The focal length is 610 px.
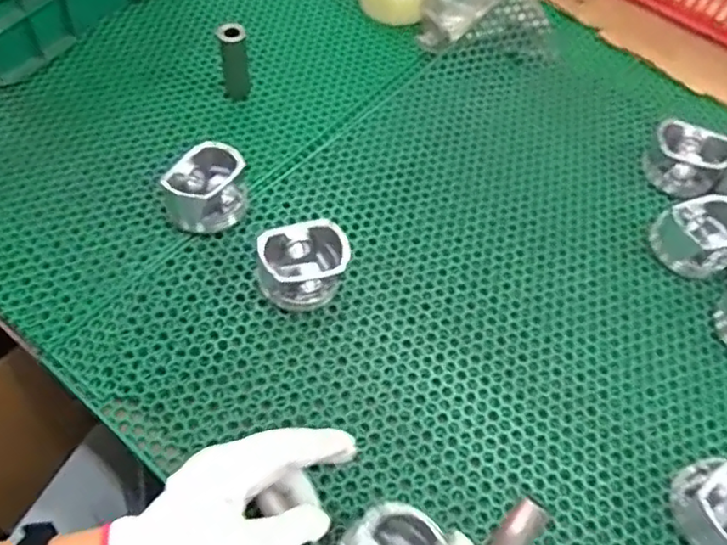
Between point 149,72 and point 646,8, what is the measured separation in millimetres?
639

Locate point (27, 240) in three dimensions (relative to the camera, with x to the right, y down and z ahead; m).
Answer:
(-0.309, -0.029, 0.556)

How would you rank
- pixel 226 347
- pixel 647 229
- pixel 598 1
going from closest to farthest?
pixel 226 347
pixel 647 229
pixel 598 1

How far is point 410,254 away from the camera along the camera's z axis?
0.592m

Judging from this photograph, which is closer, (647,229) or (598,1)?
(647,229)

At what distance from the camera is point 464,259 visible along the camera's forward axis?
0.595 meters

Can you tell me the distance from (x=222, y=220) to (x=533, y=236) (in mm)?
304

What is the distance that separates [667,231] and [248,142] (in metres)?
0.438

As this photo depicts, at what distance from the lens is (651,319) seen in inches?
22.53

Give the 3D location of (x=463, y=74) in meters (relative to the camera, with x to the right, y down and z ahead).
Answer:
(0.117, -0.234, 0.732)

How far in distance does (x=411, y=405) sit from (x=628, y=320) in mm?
224

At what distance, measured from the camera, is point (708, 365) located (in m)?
0.550

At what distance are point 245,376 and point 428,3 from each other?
20.26 inches

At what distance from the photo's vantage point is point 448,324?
21.75 inches

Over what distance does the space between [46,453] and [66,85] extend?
405 mm

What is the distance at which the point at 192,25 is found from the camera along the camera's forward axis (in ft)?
2.445

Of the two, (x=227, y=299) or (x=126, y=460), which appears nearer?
(x=227, y=299)

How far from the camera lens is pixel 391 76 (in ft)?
2.395

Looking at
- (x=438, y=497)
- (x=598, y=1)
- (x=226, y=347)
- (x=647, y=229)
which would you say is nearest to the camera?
(x=438, y=497)

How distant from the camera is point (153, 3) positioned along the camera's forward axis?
76.0 centimetres

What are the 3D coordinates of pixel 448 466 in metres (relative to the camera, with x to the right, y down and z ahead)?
(0.067, 0.154, 0.482)

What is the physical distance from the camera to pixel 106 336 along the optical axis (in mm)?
513

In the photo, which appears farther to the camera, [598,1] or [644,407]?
[598,1]
